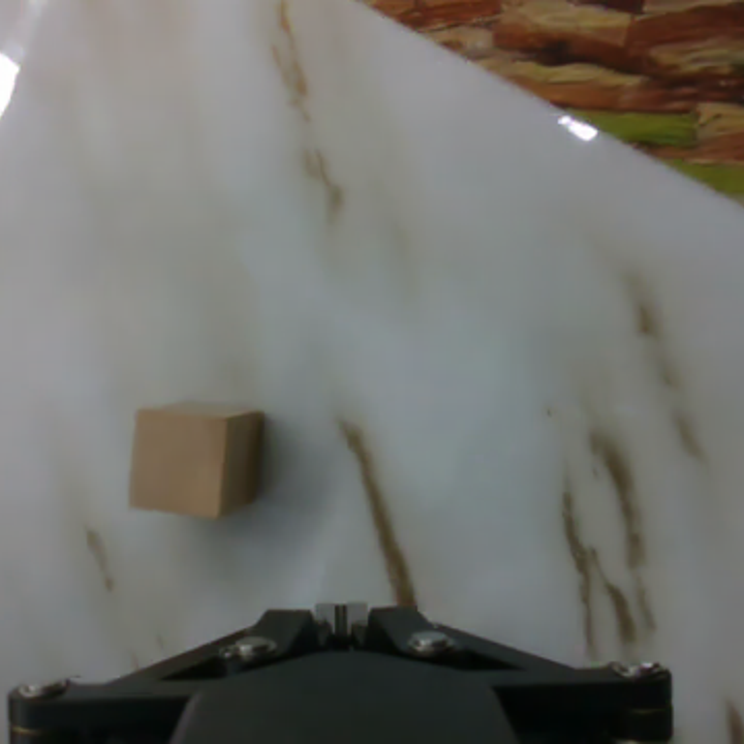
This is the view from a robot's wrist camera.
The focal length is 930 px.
The breadth of the tiny light-tan cube is about 4.0 centimeters.
The z-distance from the camera to the tiny light-tan cube is 27.7 centimeters.
